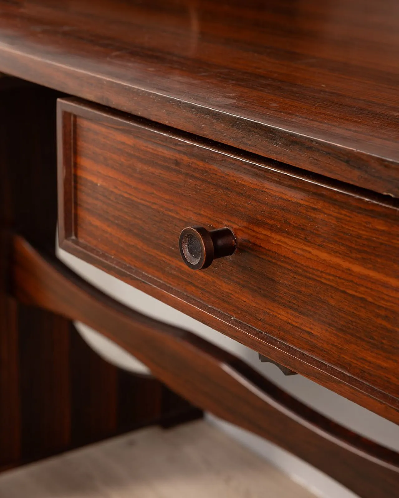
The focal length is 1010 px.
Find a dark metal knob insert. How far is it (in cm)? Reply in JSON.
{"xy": [205, 245], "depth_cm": 47.9}
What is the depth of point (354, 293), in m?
0.446
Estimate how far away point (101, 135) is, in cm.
56.0
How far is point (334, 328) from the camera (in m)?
0.458
